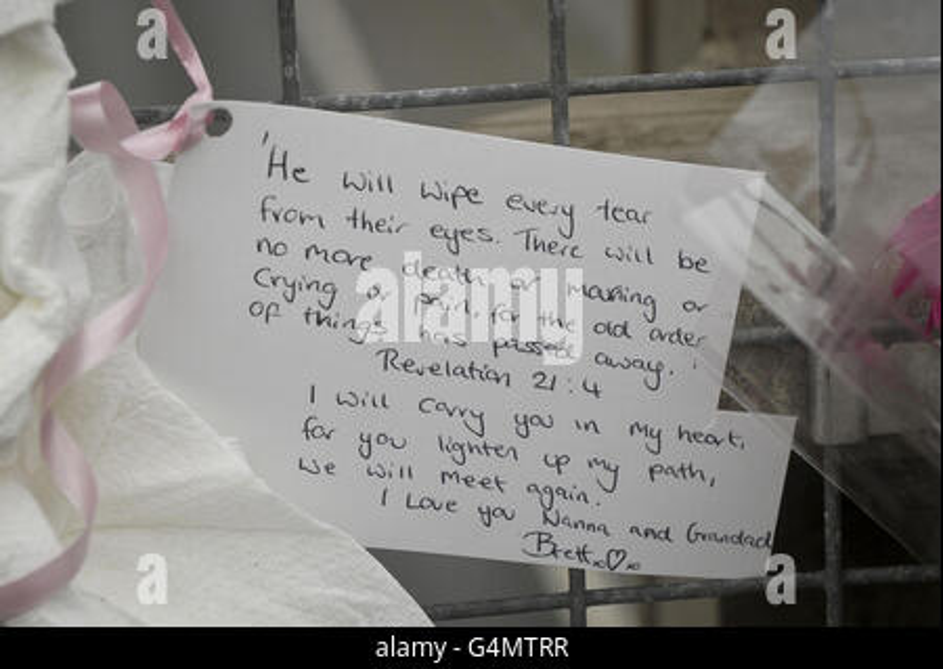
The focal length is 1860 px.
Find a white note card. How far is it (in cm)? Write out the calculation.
Location: (468, 342)
Opposite edges: (172, 229), (782, 456)
Size in the image = √((782 − 172)² + (456 − 229)²) = 651 px
Physical size ≈ 14.8 cm
Distance from the camera = focal length × physical size ÷ size in the image = 1860 × 14.8 ÷ 651 = 42.3 cm
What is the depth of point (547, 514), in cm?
42.8
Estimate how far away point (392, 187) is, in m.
0.42
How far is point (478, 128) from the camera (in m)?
0.43
